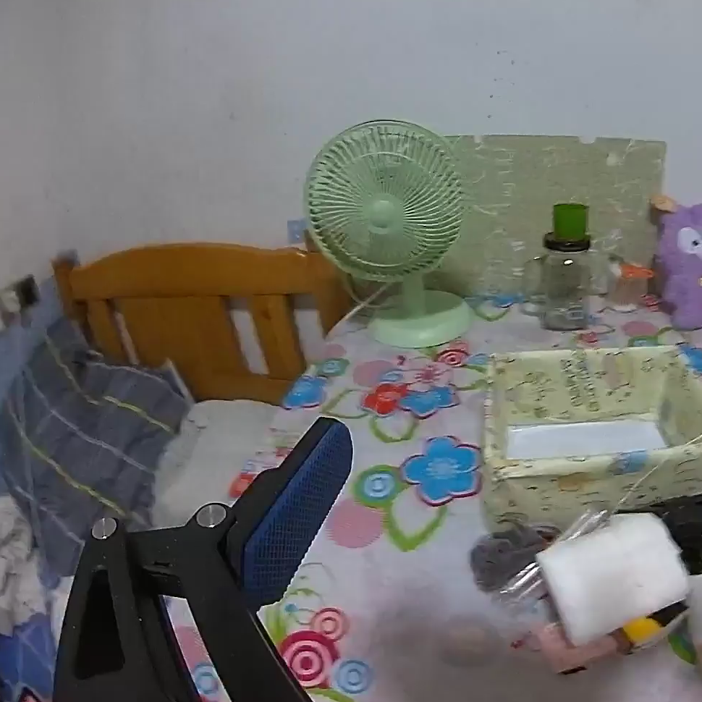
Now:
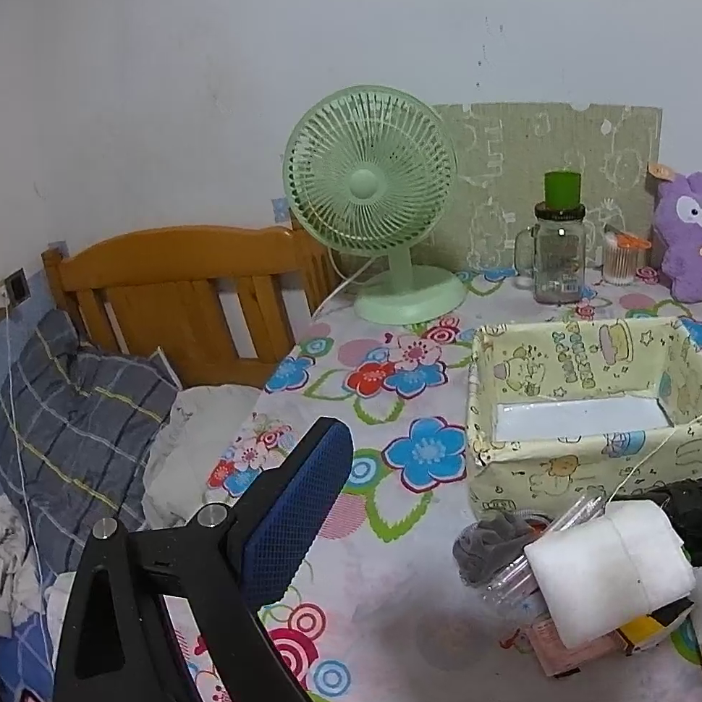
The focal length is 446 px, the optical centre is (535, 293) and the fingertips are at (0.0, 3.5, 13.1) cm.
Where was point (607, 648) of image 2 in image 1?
[611, 646]
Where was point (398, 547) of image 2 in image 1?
[416, 556]
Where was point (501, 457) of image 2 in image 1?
[516, 474]
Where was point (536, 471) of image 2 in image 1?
[547, 487]
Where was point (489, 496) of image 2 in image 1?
[503, 510]
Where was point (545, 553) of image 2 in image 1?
[554, 560]
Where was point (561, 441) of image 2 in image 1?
[570, 460]
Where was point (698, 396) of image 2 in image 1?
[695, 419]
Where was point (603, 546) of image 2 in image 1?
[607, 553]
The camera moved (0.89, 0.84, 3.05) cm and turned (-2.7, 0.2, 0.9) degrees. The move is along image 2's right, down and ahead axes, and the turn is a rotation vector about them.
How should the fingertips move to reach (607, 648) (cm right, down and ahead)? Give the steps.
Same point in image 1: (611, 646)
Lens distortion: too large to triangulate
Depth by eye: about 21.1 cm
Right of the camera: about 4.5 cm
Down from the camera: about 22.2 cm
From the fingertips = (right, down, depth) - fingertips = (4.5, 22.2, 21.1) - (0.0, 3.5, 13.1) = (4.5, 18.7, 8.0) cm
Would closing now pinch that exact spot? no
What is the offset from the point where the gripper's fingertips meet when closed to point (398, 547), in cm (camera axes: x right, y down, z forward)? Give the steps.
Same point in image 1: (416, 556)
Lens distortion: too large to triangulate
Depth by eye: about 28.9 cm
Right of the camera: about -10.4 cm
Down from the camera: about 19.4 cm
From the fingertips = (right, down, depth) - fingertips = (-10.4, 19.4, 28.9) - (0.0, 3.5, 13.1) = (-10.4, 15.9, 15.8) cm
Would closing now pinch that exact spot? no
